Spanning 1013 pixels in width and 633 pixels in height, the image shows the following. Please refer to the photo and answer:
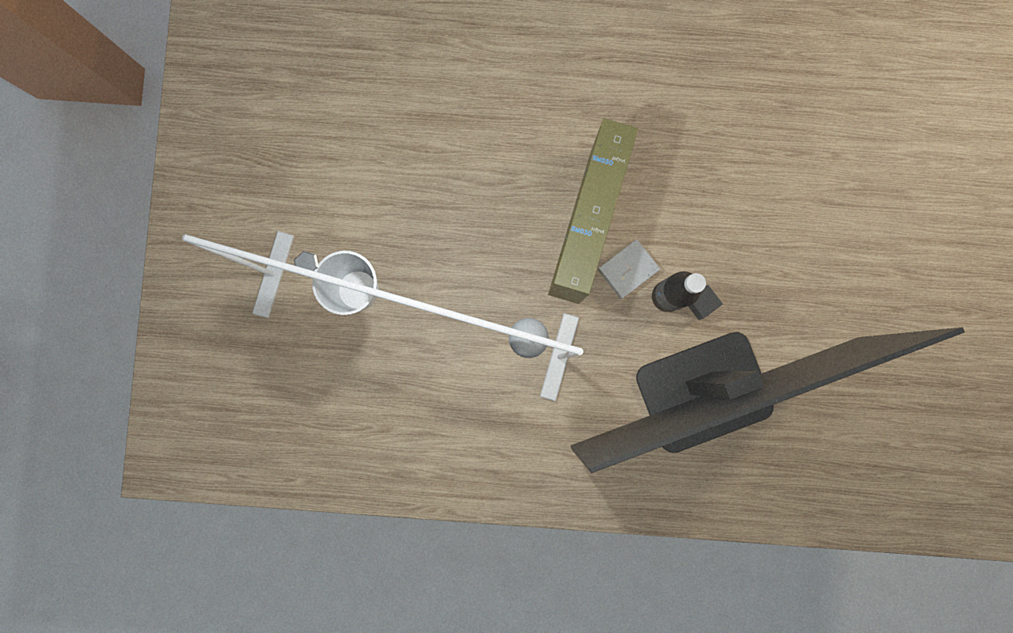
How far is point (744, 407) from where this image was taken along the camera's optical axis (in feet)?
3.673

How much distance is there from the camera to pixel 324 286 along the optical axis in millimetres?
1170

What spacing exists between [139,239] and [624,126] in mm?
1549

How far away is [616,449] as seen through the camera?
117.6cm

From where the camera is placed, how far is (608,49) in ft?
5.110

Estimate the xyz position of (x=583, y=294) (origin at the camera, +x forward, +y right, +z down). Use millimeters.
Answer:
(1356, 127, -36)

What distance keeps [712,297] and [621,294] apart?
16.3 centimetres

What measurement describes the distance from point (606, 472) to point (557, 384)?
18.5cm

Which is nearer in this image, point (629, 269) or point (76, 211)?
point (629, 269)

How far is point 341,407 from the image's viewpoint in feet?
4.963

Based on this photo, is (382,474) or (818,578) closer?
(382,474)

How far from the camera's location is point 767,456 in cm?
150.6

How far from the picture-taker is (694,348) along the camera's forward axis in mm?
1510

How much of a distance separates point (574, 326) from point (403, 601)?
111.9cm

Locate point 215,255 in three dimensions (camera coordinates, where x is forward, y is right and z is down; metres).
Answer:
(1.532, -0.542, -0.114)

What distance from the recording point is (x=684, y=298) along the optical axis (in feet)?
4.460

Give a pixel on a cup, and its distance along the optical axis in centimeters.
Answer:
(347, 271), 122.2 centimeters

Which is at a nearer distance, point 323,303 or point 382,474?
point 323,303

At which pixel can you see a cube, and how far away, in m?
(705,303), 1.481 m
